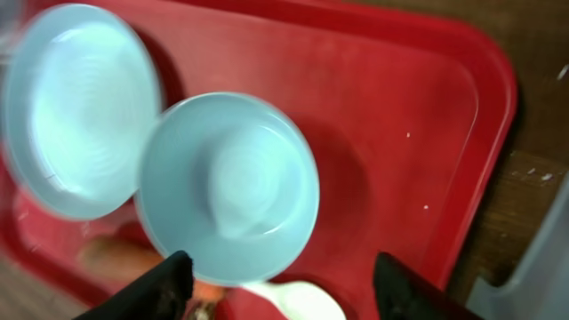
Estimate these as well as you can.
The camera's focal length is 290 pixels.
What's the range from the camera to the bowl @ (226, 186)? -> Roughly 22.4 centimetres.
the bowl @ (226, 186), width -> Roughly 12.0 centimetres.
